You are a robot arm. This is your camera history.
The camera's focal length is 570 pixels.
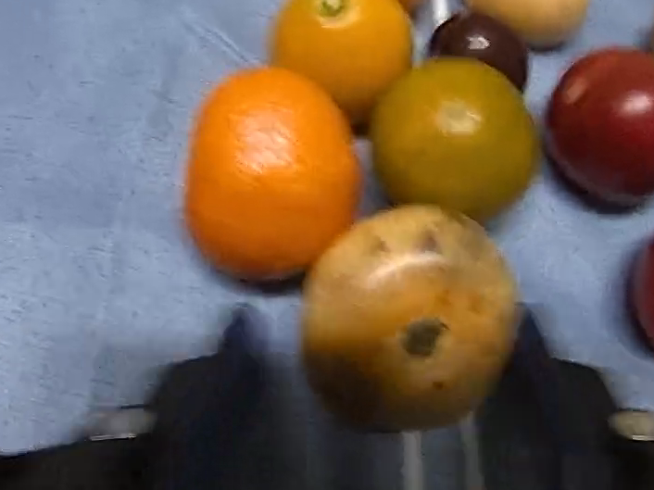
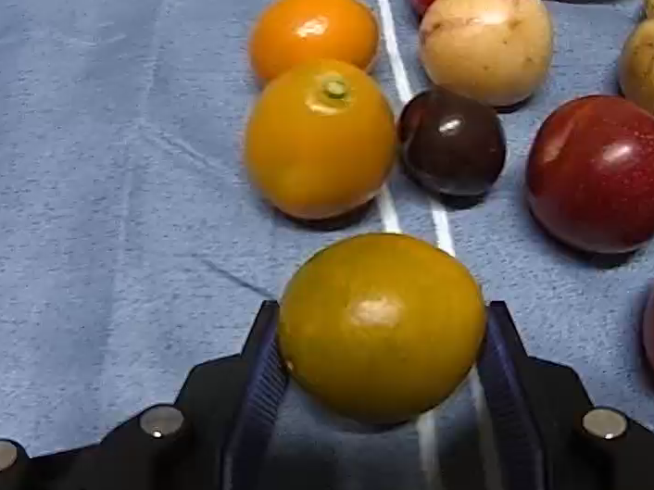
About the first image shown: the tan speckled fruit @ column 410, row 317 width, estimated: 4 cm
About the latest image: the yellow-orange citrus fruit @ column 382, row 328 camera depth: 10 cm
